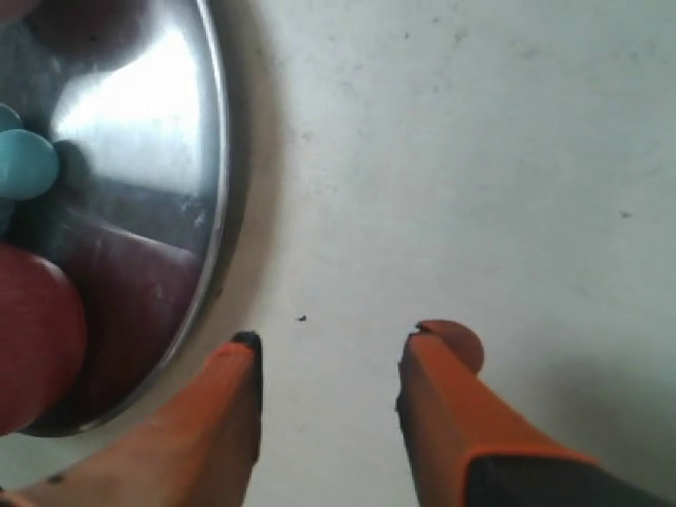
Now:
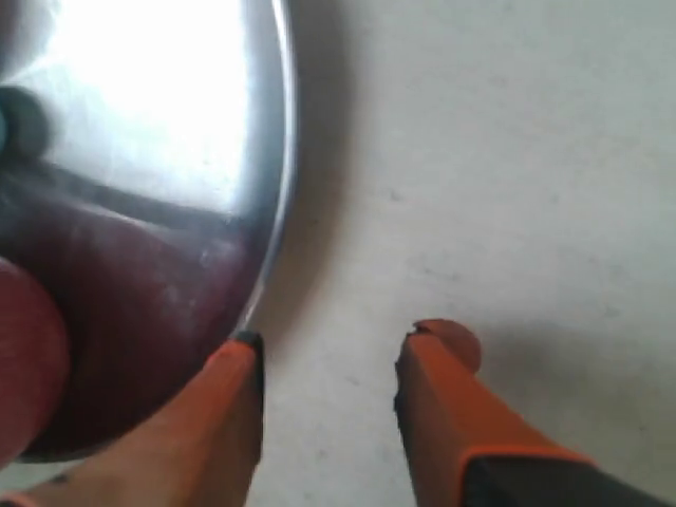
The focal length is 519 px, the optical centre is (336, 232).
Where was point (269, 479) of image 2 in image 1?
[311, 28]
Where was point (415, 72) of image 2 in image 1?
out of view
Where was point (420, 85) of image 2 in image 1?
out of view
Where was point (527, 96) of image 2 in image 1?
out of view
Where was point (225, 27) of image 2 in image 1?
out of view
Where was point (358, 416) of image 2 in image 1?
out of view
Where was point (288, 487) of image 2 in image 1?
[328, 30]
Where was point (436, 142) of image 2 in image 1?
out of view
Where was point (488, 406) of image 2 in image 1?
on the gripper
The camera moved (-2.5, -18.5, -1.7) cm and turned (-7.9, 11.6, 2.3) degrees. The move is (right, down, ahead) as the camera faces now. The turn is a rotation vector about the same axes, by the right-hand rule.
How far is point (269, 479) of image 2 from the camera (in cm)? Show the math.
Match in image 1: (311, 28)
Lens distortion: small
Without the rotation = (311, 28) rotated by (7.9, -11.6, -2.3) degrees = (187, -65)
Disparity in y = -65 - 479 = -544 px
Pixels from centre = -65 - 232 = -297 px
Depth = (focal length * move down - pixels from centre * move ahead) / disparity = (519 * (-18.5) - (-297) * (-1.7)) / (-544) = (-9601.5 - 504.9) / (-544) = -10106.4 / (-544) = 18.6 cm
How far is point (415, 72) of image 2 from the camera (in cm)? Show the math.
Match in image 1: out of view, so can't triangulate
Depth: about 14.6 cm
